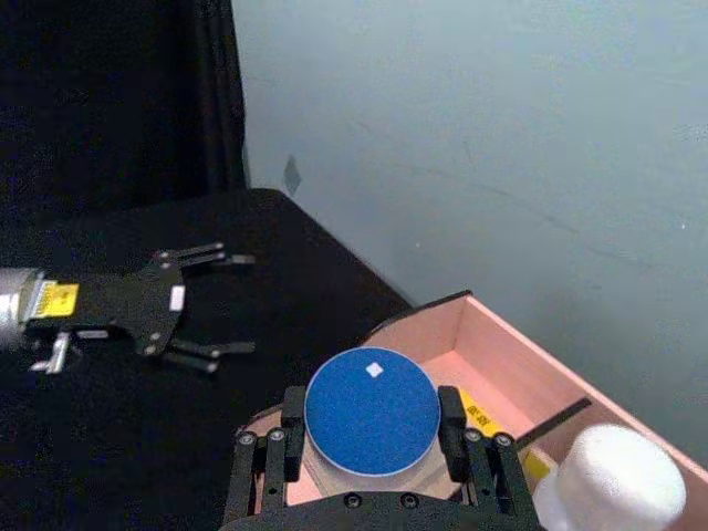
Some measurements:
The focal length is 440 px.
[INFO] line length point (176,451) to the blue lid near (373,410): 27.6 cm
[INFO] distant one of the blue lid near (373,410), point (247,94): Point (247,94)
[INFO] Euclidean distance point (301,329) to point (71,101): 59.6 cm
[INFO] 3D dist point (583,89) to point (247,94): 69.3 cm
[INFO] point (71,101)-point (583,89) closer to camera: Point (583,89)
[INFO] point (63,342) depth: 29.0 cm
